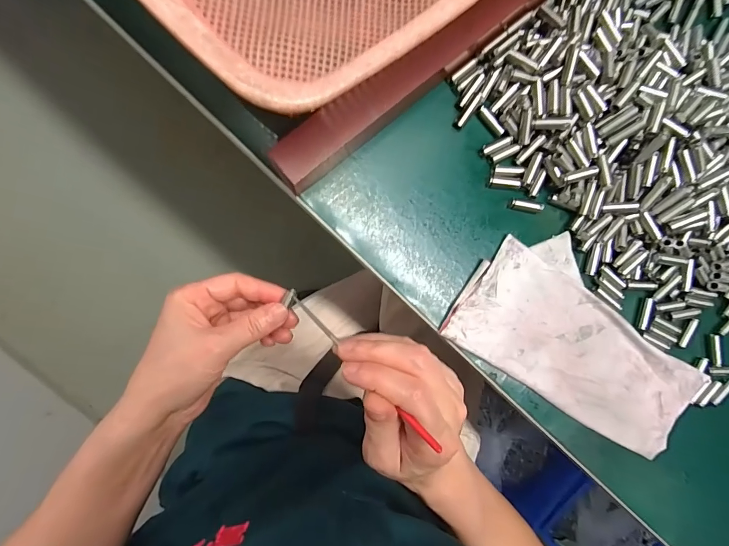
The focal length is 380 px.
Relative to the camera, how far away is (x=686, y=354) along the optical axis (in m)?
0.300

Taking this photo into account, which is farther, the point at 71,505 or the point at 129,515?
the point at 129,515

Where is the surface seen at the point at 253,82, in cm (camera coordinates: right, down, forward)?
(-5.1, -8.8, 17.6)

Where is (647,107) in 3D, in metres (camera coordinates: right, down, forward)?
(0.194, -0.113, 0.261)

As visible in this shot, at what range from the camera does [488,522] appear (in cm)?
26.5

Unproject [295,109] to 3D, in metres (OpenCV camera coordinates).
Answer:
(-0.033, -0.078, 0.180)

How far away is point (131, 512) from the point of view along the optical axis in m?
0.251

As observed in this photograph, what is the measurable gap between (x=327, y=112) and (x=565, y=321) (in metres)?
0.226

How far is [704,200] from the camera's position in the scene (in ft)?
0.885

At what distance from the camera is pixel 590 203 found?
0.906ft

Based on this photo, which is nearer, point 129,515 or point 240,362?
point 129,515

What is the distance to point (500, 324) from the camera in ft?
0.912

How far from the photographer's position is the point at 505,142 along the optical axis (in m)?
0.277

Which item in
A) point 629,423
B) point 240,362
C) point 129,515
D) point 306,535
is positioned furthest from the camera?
point 240,362

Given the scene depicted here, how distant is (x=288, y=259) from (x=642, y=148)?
93.8 centimetres

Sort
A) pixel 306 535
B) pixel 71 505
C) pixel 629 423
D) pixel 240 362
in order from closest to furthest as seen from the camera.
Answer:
pixel 306 535 → pixel 71 505 → pixel 629 423 → pixel 240 362

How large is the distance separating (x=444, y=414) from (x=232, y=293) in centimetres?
15.7

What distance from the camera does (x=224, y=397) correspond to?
40.6 cm

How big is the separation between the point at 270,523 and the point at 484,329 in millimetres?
181

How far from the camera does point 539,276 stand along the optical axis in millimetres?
282

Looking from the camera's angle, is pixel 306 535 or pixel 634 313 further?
pixel 634 313

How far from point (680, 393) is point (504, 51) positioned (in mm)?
286

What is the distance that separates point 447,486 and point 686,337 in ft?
0.713
